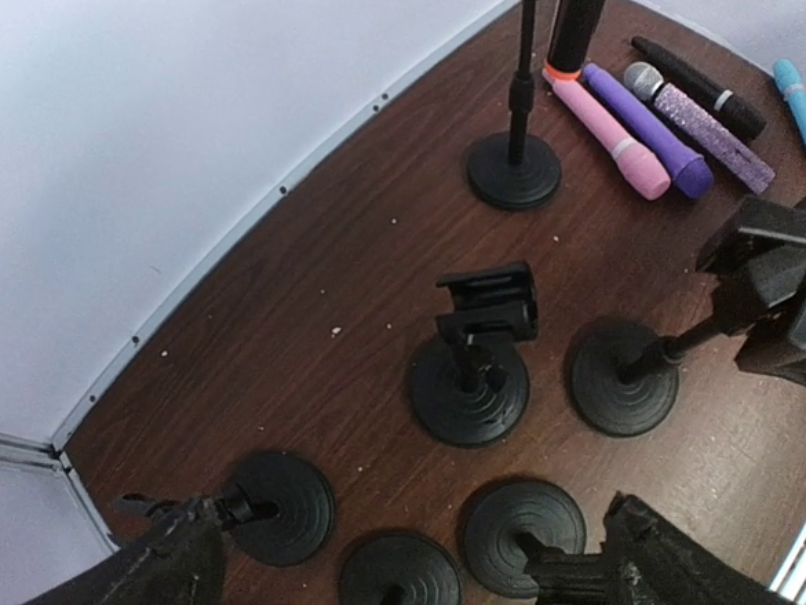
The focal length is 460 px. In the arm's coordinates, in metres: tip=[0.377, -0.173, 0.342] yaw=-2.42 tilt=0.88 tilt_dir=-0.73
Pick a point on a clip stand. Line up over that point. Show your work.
Clip stand: at (469, 390)
Spot straight below the gripper: (466, 502)
Offset right in the picture ≈ 0.006 m
Offset up in the picture ≈ 0.099 m
Picture right, in the arm's axes = (cos(yaw), sin(yaw)) = (cos(-2.42), sin(-2.42)) = (-0.751, -0.661)
Picture up, in the arm's axes = (-sin(yaw), cos(yaw)) = (0.661, -0.751)
Move = offset right × picture right + offset up × picture up = 0.006 × (-0.751, -0.661) + 0.099 × (0.661, -0.751) = (0.061, -0.078) m
Goal = tip + move = (0.377, -0.173) + (0.061, -0.078) = (0.438, -0.251) m
Length of the move = √(0.061² + (-0.078)²) = 0.099 m
Lined up already (within 0.02 m)? 0.099 ≥ 0.02, so no
